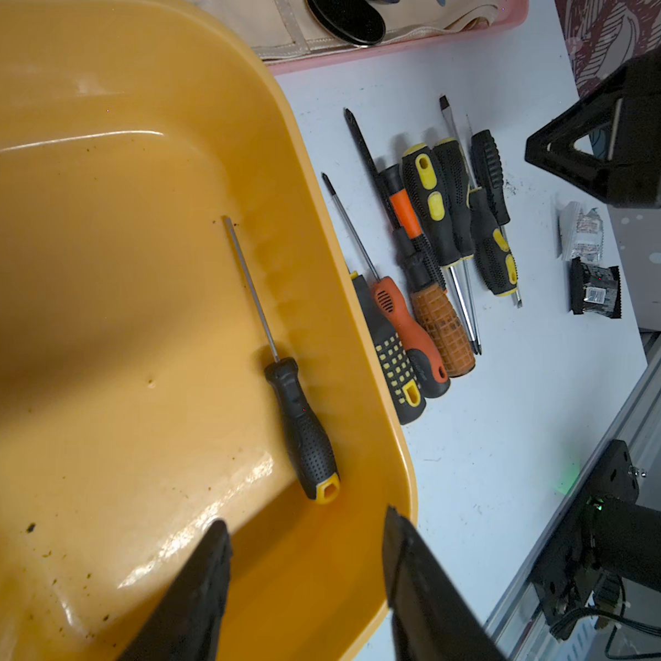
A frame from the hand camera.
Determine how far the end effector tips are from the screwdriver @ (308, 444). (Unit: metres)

That's about 0.099 m.

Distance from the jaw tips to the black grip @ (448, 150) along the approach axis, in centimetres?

About 22.8 cm.

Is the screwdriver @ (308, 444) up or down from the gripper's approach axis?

Shift down.

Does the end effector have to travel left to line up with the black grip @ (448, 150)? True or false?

False

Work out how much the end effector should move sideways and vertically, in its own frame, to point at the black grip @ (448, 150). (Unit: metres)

Go 0.101 m right and 0.072 m up.

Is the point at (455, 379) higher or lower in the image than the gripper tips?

The point at (455, 379) is higher in the image.

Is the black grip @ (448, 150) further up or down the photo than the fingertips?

In the photo, the black grip @ (448, 150) appears further up.

